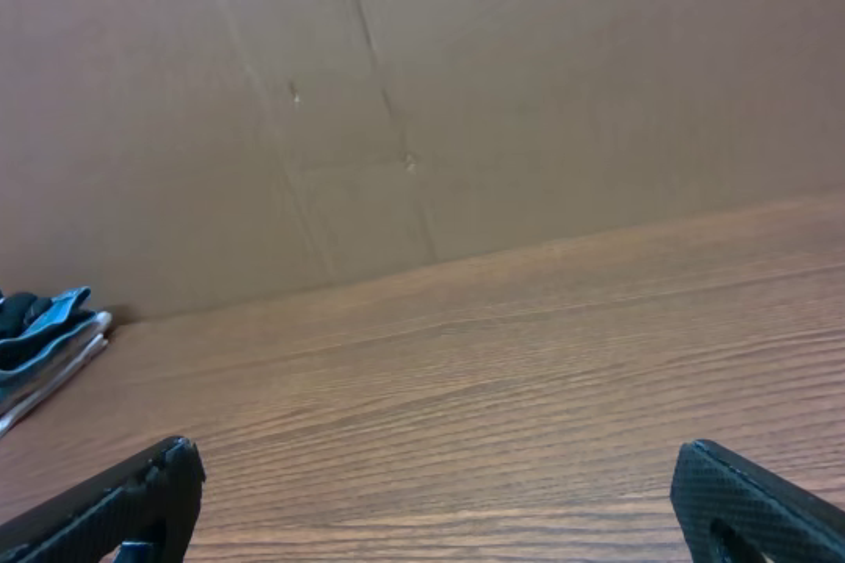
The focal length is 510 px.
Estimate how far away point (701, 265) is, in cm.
48.2
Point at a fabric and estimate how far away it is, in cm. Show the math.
Location: (11, 360)
Edges: (5, 340), (32, 376)
Apparent span = sqrt((32 - 5)^2 + (376 - 340)^2) = 45 px
Real span: about 4.9 cm
Distance from the camera = focal length * real span / apparent span = 510 * 4.9 / 45 = 55.5 cm
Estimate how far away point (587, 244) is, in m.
0.58
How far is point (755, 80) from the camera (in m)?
0.51
